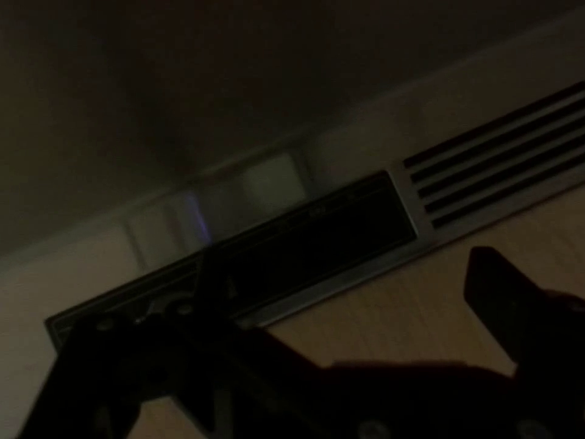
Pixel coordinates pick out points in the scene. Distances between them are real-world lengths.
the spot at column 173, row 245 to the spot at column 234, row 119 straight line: 2.1 inches
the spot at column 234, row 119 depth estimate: 6.2 inches
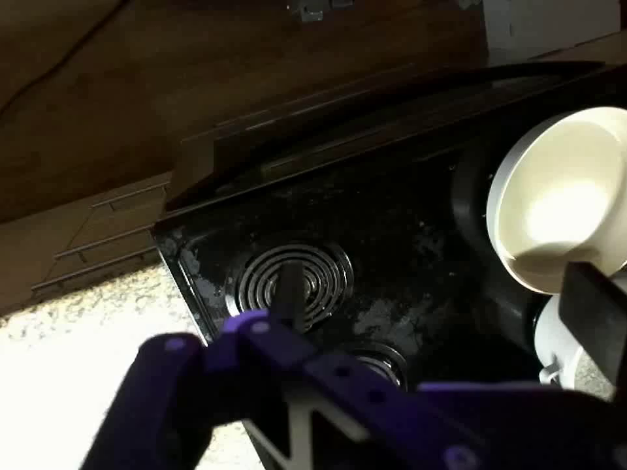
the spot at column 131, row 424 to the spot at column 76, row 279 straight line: 29.3 inches
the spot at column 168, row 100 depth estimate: 58.2 inches
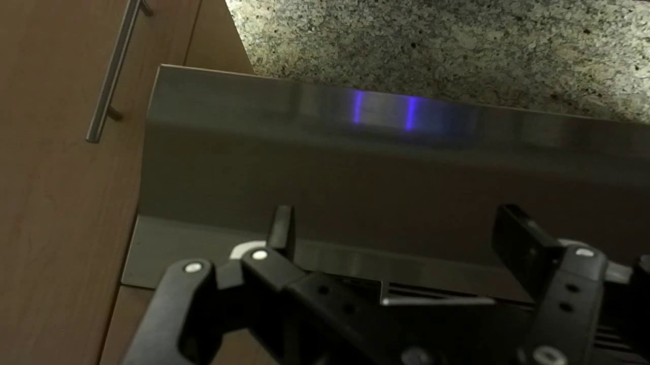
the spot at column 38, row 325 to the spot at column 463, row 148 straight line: 16.0 inches
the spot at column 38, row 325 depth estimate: 13.8 inches
